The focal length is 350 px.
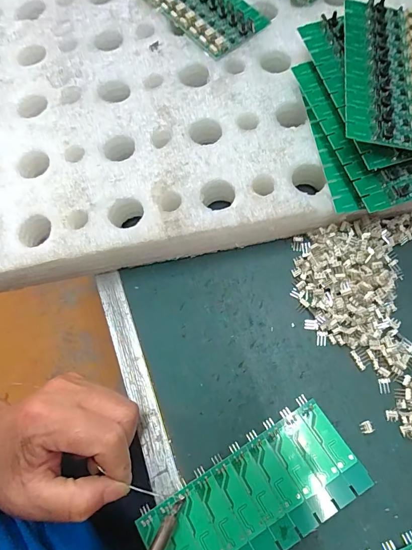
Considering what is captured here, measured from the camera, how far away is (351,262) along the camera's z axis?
10.02 inches

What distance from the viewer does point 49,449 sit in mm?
190

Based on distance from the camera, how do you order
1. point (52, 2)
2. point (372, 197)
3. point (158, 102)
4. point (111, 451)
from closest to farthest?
point (111, 451)
point (372, 197)
point (158, 102)
point (52, 2)

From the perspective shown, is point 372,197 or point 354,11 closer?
point 372,197

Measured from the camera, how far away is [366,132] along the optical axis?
230mm

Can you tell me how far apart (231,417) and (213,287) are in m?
0.100

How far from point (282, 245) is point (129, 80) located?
0.194 metres

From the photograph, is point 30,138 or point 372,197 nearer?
point 372,197

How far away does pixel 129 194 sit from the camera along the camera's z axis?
0.284 meters

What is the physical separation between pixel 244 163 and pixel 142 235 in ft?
0.311

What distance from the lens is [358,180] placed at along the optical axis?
0.808 feet

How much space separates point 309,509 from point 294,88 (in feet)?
1.031

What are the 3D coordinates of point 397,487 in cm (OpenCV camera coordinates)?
(12.4, 13.8, 19.8)

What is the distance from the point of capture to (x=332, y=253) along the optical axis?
259 mm

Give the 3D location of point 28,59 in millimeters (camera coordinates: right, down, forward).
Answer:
(-155, -187, 364)

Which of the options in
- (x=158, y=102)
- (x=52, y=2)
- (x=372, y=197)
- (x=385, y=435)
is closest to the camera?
(x=385, y=435)

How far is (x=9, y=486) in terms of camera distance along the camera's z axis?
18.9 centimetres

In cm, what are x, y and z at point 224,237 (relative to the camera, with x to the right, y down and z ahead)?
(1.6, -2.5, 27.0)

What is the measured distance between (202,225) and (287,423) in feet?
0.497

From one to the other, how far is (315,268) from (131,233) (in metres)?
0.138

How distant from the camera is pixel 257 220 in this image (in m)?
0.259

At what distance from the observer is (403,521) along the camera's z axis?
0.619ft

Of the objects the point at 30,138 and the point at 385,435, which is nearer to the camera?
the point at 385,435
